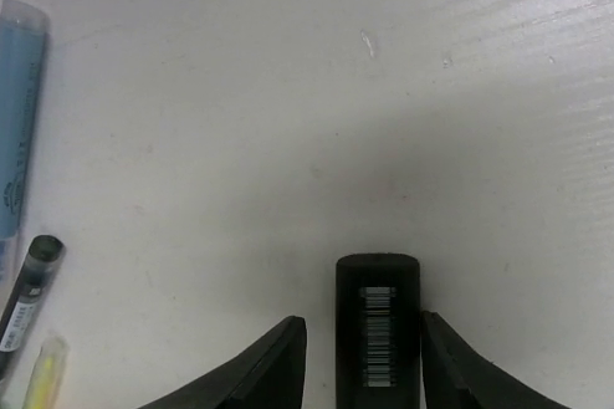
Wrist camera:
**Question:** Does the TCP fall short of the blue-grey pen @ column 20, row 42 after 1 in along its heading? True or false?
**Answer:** true

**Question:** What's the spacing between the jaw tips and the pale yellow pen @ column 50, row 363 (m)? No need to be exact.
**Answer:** 0.14 m

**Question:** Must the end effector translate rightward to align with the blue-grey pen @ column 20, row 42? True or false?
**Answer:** false

